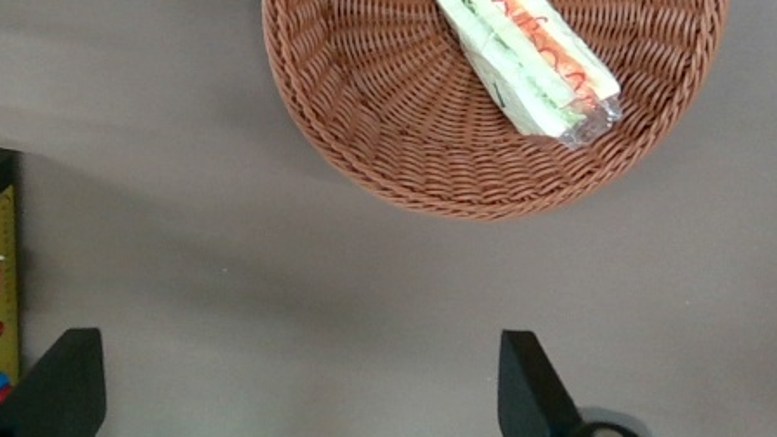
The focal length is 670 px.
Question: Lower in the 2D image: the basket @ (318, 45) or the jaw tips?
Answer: the jaw tips

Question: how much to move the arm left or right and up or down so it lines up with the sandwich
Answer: 10.8 cm to the right / 6.3 cm up

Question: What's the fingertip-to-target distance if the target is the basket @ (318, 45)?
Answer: 32.3 cm

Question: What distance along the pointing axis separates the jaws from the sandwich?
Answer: 24.7 cm

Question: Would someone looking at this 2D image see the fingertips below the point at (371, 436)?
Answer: no

